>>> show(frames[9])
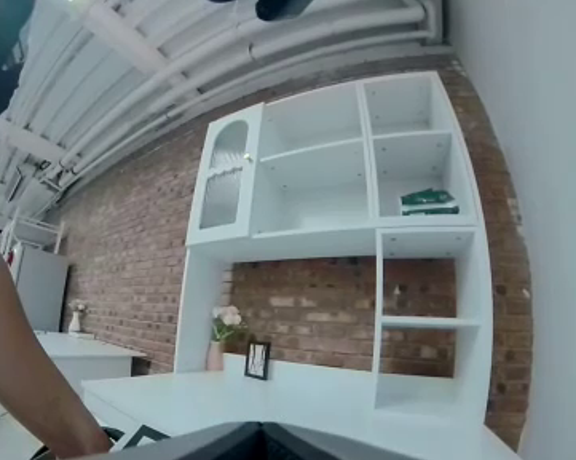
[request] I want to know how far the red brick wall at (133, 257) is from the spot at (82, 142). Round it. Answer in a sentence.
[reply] The distance is about 150 centimeters.
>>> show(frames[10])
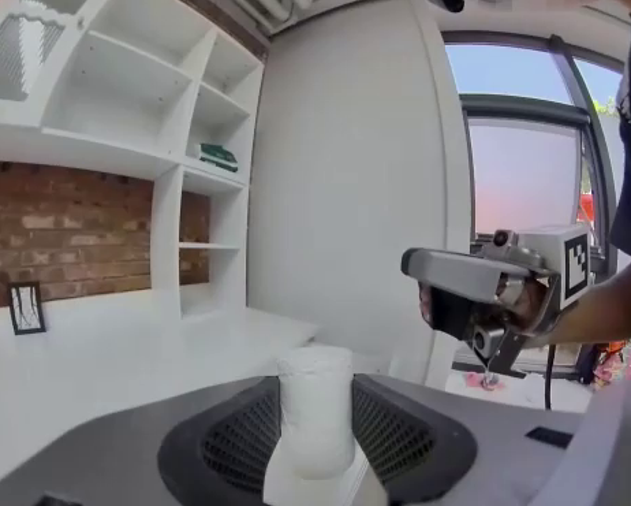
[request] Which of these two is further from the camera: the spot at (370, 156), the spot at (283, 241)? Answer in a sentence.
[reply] The spot at (283, 241) is more distant.
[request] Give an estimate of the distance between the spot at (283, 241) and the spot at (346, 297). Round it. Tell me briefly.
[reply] Approximately 47 centimeters.
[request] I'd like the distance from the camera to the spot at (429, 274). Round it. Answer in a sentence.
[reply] That's 14 centimeters.
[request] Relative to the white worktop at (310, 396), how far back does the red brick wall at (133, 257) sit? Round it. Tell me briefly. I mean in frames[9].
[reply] About 99 centimeters.
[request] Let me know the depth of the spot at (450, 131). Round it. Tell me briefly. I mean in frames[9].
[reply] Approximately 75 centimeters.
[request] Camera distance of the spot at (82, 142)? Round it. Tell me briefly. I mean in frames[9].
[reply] Roughly 200 centimeters from the viewpoint.
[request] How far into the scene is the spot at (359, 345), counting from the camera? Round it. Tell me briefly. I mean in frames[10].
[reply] 89 centimeters.
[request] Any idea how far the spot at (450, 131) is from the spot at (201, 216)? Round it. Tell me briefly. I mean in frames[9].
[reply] Just about 98 centimeters.
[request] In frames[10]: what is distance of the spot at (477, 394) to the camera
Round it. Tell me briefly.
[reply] 58 centimeters.
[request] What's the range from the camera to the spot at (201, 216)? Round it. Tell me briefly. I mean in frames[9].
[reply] 99 centimeters.
